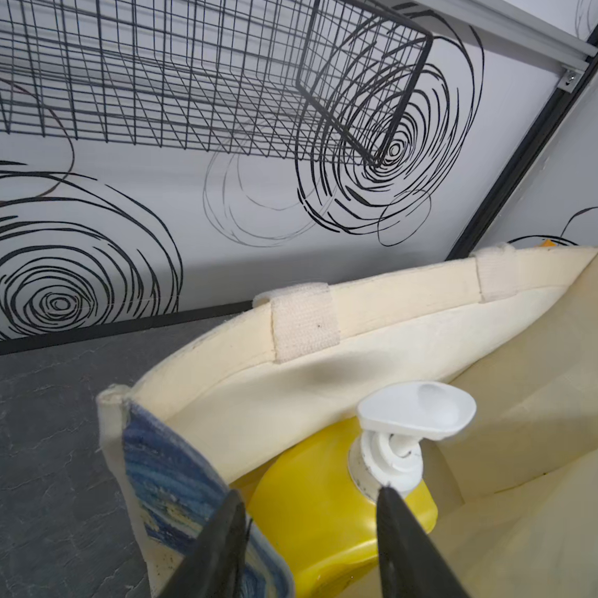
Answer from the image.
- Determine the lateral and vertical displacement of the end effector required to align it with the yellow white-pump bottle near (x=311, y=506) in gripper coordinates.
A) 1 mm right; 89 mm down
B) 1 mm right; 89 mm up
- A
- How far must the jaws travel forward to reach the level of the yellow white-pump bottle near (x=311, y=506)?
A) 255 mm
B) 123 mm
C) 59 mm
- C
